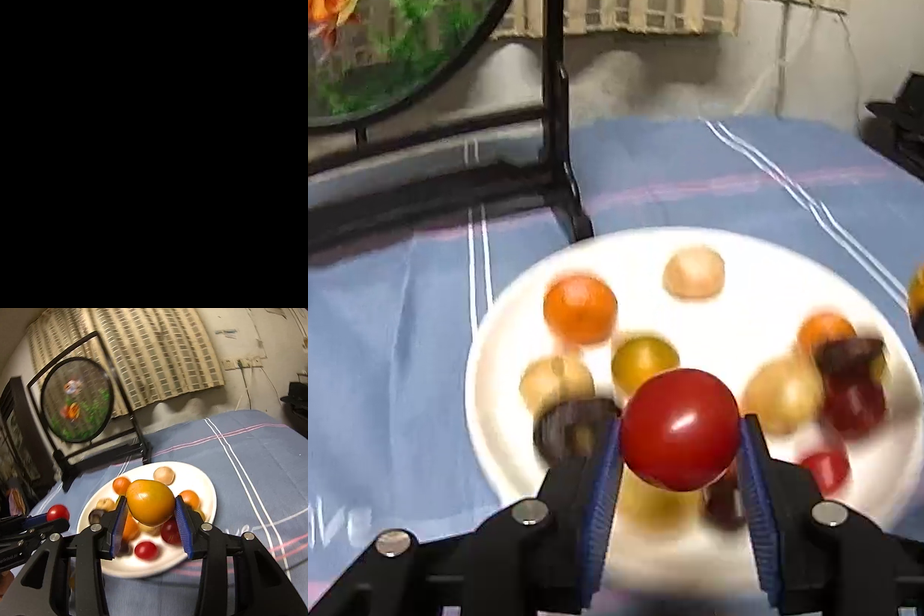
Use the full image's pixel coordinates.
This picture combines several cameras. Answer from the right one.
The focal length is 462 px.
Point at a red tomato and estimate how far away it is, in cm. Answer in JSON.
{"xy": [680, 429], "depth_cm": 10.9}
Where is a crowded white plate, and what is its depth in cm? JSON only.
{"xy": [498, 358], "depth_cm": 23.8}
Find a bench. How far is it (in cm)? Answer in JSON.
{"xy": [363, 433], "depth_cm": 21.2}
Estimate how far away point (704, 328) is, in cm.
30.1
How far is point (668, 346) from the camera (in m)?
0.242
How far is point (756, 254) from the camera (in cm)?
33.4
